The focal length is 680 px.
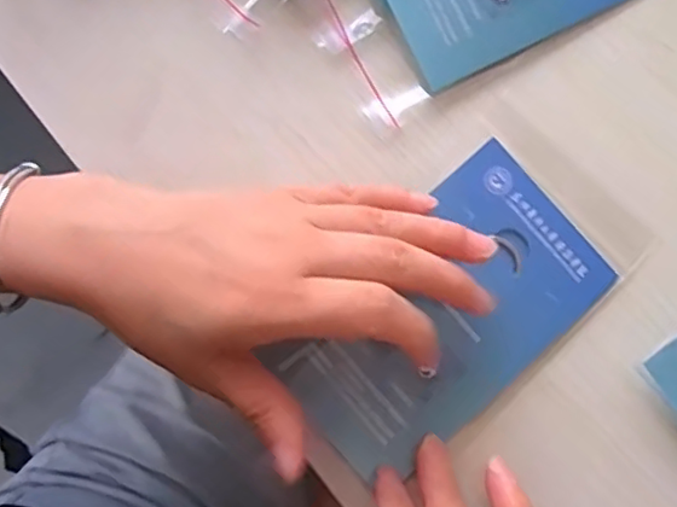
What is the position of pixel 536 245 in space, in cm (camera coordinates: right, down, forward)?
(8.4, -0.4, 28.9)

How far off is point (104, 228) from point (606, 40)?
231 mm

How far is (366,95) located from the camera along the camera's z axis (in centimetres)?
30.4

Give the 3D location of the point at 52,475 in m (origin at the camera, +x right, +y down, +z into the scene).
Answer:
(-0.196, 0.152, 0.489)

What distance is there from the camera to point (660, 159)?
0.30m

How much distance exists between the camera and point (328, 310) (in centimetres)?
23.1

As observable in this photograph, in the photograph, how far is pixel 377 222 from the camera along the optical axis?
0.837 feet

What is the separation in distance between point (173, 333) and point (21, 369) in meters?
1.01

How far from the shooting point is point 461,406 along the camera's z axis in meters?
0.29

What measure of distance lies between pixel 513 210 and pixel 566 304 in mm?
45

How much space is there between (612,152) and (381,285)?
5.28 inches

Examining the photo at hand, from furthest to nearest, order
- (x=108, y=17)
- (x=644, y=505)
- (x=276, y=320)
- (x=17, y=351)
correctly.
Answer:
(x=17, y=351), (x=108, y=17), (x=644, y=505), (x=276, y=320)

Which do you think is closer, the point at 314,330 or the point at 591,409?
the point at 314,330

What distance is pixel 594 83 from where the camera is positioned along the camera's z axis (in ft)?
0.99

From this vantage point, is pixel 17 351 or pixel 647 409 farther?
pixel 17 351

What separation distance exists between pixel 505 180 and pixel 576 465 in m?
0.12

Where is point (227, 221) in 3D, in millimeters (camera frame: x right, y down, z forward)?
(-42, -12, 261)

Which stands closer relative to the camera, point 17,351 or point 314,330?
point 314,330

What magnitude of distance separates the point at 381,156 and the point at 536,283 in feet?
0.28

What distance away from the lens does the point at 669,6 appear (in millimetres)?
305

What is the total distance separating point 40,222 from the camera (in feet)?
0.85

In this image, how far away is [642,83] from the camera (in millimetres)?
302

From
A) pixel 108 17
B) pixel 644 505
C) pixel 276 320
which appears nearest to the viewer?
pixel 276 320
